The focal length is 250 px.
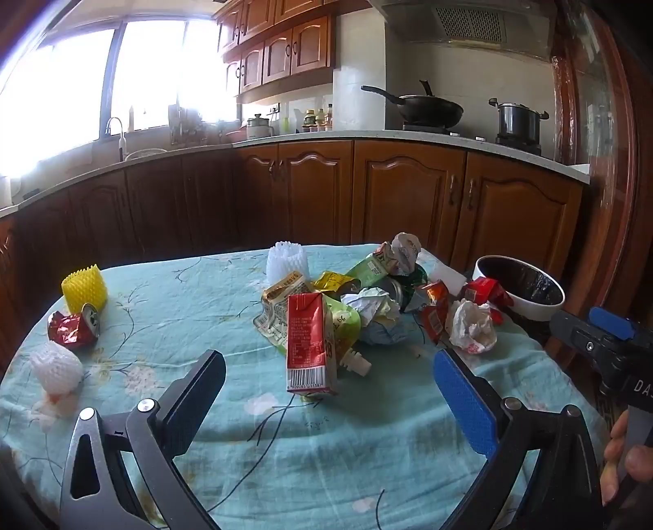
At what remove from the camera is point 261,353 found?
0.263 meters

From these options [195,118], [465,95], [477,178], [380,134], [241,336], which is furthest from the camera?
[195,118]

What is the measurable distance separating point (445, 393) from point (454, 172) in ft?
2.863

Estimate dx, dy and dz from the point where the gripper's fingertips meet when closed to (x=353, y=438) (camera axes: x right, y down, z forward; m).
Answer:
(0.018, 0.091, 0.041)

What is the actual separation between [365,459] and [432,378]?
11.1cm

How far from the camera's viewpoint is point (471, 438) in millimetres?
66

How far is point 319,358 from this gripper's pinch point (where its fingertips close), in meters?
0.069

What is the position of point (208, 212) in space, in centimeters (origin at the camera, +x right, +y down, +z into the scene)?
(-75.6, -41.6, 140.0)

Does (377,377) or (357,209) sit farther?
(357,209)

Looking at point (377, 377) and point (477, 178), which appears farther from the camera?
point (477, 178)

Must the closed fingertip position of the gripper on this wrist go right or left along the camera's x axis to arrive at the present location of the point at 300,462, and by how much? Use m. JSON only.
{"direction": "left", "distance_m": 0.022}

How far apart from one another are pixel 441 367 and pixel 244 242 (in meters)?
1.670

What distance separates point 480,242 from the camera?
31.35 inches

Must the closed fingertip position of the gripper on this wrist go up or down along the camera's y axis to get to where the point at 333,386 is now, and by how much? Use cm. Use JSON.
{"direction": "down", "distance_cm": 5.3}

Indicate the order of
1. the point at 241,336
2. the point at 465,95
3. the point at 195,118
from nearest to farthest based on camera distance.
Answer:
the point at 241,336
the point at 465,95
the point at 195,118

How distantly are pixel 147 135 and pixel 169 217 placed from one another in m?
0.713

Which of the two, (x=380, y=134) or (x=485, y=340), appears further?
(x=380, y=134)

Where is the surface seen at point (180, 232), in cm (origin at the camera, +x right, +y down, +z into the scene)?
(-88.8, -27.8, 128.4)

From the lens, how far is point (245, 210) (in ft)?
4.907

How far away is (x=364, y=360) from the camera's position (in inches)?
9.06

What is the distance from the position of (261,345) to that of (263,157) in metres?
1.268

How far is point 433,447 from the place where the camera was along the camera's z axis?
0.157 metres

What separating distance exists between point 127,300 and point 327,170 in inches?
37.73

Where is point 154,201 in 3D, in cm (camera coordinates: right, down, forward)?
(-97.1, -43.3, 109.4)

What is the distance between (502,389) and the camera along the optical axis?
20.1 centimetres

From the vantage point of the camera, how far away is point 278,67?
4.001 ft

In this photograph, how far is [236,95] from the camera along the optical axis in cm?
153.5
